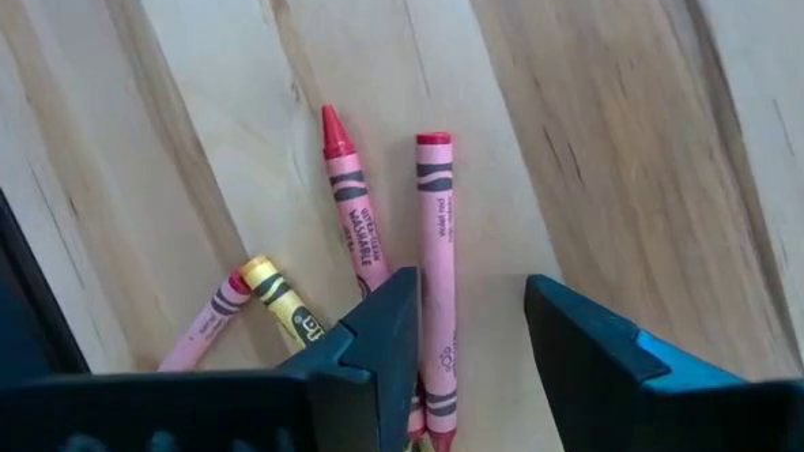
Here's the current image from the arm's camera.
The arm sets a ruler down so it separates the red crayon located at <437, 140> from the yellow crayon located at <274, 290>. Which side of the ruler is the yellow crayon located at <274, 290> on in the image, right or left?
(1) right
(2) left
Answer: 2
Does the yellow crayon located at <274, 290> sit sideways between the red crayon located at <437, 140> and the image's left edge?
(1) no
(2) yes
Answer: 2
